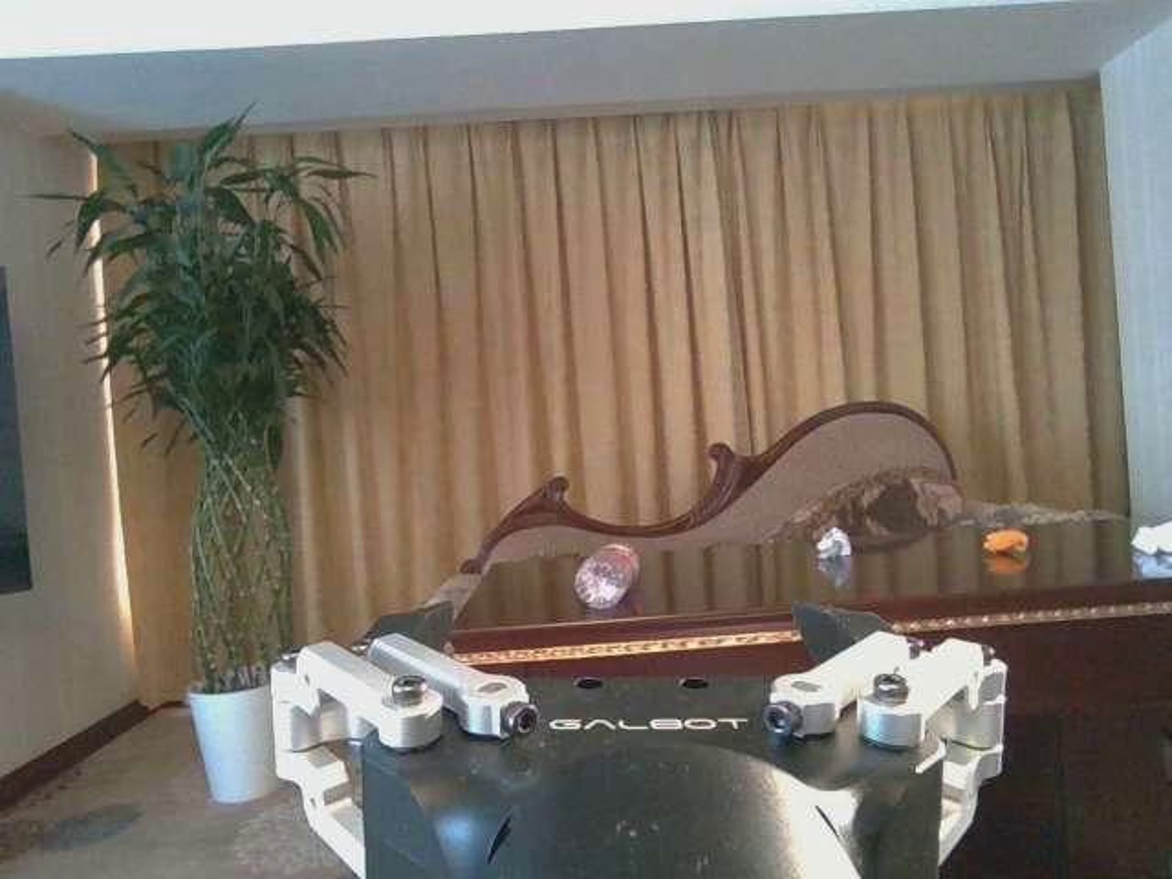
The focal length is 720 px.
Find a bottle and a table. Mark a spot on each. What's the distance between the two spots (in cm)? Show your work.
Bottle: at (608, 575), depth ≈ 90.2 cm
Table: at (735, 586), depth ≈ 95.1 cm
Difference in the image plane ≈ 17.0 cm
Depth difference = 95.1 - 90.2 = 4.9 cm
Distance = √(difference in the image plane² + depth difference²) = √(17.0² + 4.9²) = 17.7 cm
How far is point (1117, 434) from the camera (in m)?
2.977
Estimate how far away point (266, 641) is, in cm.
236.9
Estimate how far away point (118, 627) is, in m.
2.844
